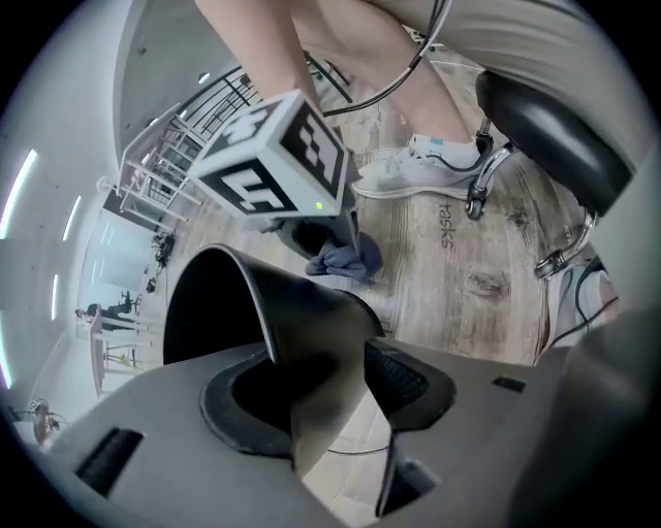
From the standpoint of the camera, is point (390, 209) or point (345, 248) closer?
point (345, 248)

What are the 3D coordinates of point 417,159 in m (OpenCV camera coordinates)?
(0.155, -0.190, 0.230)

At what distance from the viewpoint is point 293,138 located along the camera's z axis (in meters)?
0.063

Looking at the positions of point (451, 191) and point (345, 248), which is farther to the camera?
point (451, 191)

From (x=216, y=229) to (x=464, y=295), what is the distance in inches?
40.32

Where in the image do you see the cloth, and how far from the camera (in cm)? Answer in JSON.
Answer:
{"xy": [338, 258], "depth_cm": 16.7}

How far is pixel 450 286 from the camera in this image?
23.3 cm

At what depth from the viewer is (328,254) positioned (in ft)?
0.557

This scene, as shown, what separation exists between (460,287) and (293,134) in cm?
31.0

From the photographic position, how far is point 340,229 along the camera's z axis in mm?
161

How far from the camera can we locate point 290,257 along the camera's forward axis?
16.23 inches

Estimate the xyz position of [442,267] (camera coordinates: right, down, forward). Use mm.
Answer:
(201, 7, 248)

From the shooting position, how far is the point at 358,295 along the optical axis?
0.302 metres

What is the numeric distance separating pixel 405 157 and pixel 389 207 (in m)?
0.112

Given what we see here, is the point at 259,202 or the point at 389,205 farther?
the point at 389,205

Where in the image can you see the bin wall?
[285, 304]

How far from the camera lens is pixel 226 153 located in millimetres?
60

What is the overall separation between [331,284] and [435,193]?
1.012 feet

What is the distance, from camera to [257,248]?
0.495m
